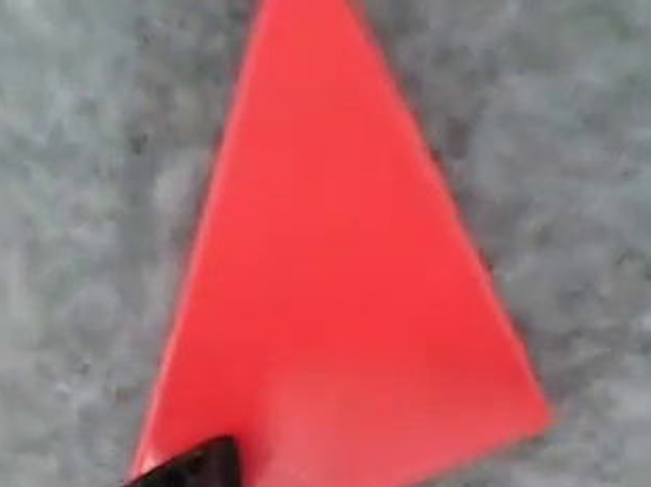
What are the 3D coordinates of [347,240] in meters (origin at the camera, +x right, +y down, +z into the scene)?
(0.003, 0.000, 0.113)

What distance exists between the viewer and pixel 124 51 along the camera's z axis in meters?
0.11

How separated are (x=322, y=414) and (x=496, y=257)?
30mm

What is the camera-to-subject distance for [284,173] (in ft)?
0.37

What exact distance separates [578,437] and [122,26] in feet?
0.26

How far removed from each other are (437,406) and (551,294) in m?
0.02

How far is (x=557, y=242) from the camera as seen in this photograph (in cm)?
12.0

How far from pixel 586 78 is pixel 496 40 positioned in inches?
0.46

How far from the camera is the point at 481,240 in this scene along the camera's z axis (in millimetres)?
120

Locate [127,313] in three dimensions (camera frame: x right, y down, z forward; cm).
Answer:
(-2.6, 0.9, 12.4)

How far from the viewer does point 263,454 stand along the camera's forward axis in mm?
121

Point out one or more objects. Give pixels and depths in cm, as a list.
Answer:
- red triangle [334, 318]: 11.5 cm

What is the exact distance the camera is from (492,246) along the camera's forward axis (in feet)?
0.39

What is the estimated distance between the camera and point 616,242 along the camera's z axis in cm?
12.0

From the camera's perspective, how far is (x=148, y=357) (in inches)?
4.92
